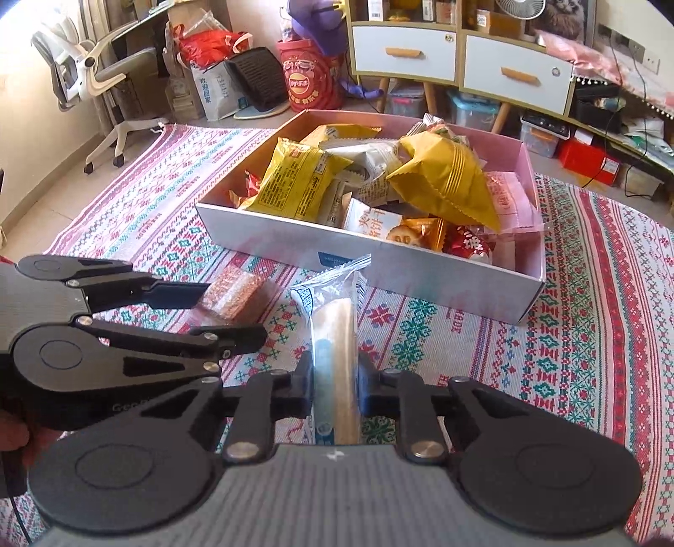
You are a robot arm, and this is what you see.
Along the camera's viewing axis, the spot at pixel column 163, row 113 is 1.481 meters out.
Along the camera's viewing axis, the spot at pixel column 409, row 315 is 0.198 meters out.
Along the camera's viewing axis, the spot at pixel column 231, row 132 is 0.415 meters out.
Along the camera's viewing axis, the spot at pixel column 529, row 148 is 0.912 meters out.
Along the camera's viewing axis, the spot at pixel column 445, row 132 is 0.239 meters out.
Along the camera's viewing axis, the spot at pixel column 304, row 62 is 1.031 meters out.
